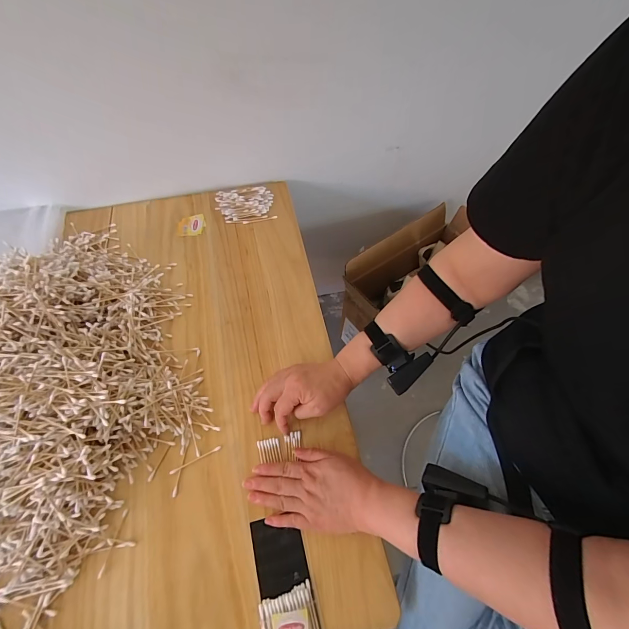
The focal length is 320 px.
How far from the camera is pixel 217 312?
549 mm

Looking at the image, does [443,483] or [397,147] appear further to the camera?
[397,147]

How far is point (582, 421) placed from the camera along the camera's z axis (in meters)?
0.32

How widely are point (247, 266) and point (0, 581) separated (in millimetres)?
510

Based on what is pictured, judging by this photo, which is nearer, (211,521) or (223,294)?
(211,521)

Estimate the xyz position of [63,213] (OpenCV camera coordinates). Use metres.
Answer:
(-0.502, -0.202, 0.642)

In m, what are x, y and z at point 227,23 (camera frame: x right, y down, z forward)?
(-0.107, -0.356, 0.392)

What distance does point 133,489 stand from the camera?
0.41 metres

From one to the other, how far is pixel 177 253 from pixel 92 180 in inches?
11.11

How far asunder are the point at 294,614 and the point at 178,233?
61.5 cm

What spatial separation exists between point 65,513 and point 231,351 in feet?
0.89

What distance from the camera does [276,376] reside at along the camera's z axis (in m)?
0.46

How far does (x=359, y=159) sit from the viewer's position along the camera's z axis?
719 millimetres

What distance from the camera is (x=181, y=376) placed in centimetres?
49.0

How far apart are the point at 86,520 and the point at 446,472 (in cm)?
43.6

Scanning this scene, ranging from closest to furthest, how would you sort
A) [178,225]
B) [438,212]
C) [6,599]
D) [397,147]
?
[6,599] < [178,225] < [397,147] < [438,212]

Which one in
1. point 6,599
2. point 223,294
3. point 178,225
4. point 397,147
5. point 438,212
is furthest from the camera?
point 438,212

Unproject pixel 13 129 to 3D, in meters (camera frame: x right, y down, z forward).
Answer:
(-0.538, -0.331, 0.573)

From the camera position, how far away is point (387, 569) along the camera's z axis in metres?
0.37

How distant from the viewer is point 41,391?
1.301 feet

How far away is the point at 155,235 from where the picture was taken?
628 mm

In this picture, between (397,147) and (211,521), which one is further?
(397,147)

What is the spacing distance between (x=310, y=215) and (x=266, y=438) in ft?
1.86
